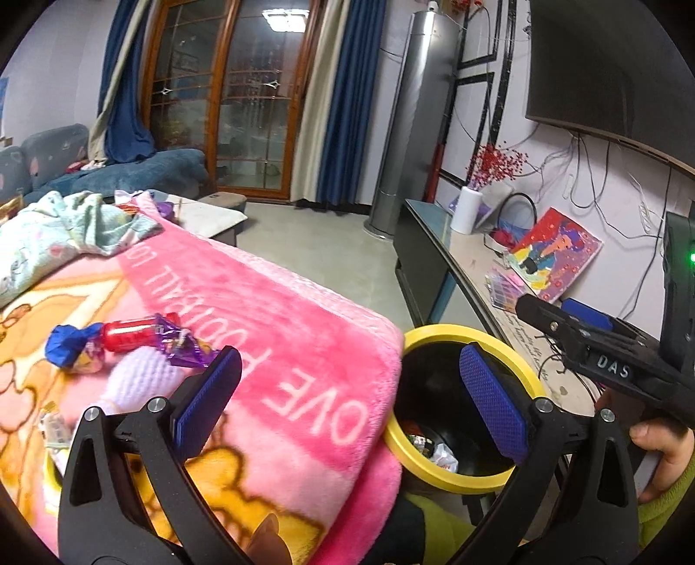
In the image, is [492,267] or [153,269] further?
[492,267]

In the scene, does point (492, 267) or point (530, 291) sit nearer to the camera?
point (530, 291)

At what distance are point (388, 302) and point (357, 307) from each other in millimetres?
1018

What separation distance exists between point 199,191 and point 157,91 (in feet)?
4.133

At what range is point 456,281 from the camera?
0.806 meters

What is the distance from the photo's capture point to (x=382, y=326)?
1.042 feet

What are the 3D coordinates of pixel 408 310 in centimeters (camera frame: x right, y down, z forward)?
(30.2, 16.5, 129.5)

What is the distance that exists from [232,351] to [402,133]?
1.871 meters

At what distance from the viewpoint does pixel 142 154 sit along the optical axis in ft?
5.008

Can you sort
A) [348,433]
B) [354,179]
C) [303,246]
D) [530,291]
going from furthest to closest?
[354,179] > [303,246] > [530,291] > [348,433]

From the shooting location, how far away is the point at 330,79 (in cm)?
156.9

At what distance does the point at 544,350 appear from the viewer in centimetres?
50.2

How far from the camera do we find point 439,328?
40.5 cm

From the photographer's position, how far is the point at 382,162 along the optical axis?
180.9cm

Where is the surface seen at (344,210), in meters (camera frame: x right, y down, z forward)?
(-0.025, -0.576, 2.278)

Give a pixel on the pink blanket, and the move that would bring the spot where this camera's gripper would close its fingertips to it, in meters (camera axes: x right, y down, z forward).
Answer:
(278, 313), offset (-0.082, 0.009, 0.180)

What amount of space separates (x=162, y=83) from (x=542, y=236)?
3.151 metres

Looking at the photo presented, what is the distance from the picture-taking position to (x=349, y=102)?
1660 mm
